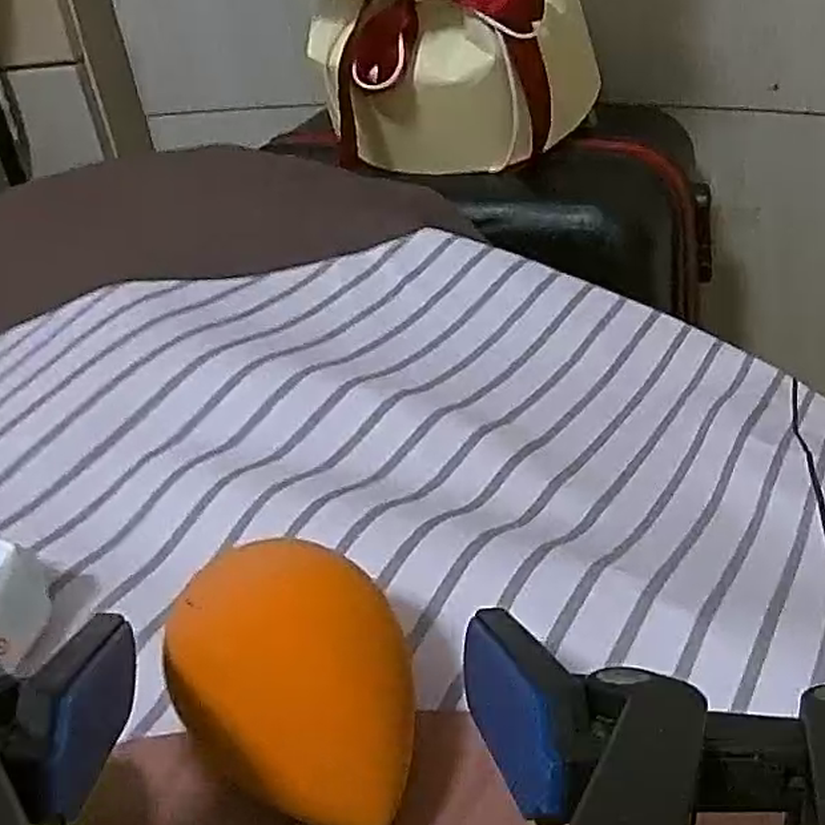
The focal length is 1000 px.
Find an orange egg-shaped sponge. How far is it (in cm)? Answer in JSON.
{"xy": [285, 651], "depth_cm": 14.9}
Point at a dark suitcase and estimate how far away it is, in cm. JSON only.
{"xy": [618, 206], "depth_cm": 61.7}
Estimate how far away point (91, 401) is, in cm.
26.7
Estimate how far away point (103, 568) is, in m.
0.215
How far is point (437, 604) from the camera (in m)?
0.192
